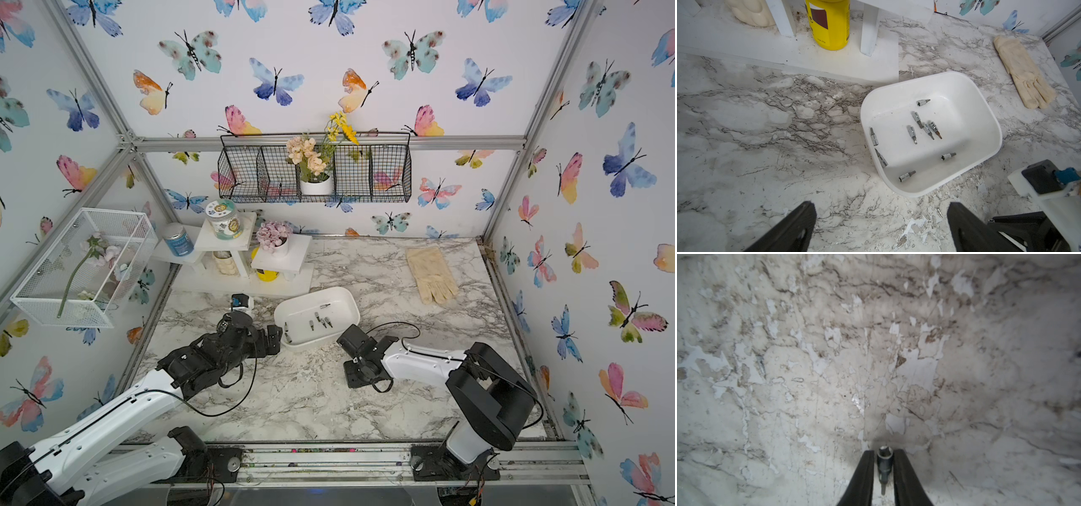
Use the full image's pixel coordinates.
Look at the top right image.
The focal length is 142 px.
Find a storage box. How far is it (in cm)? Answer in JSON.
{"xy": [967, 113], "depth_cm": 31.5}
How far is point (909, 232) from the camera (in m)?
0.232
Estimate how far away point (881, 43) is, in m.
0.331
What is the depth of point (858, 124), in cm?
27.1
